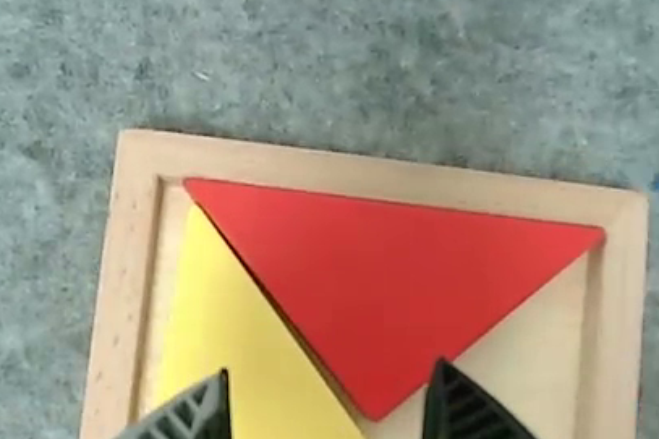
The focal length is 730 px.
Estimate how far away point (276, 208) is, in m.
0.164
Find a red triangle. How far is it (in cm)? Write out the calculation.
Position in the image: (391, 287)
Endpoints: (368, 416), (395, 202)
Span in the image = sqrt((395 - 368)^2 + (416 - 202)^2) = 216 px
Real span ≈ 4.8 cm
Distance from the camera = focal length * real span / span in the image = 730 * 4.8 / 216 = 16.2 cm
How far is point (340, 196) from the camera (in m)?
0.165
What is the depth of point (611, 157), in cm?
18.0
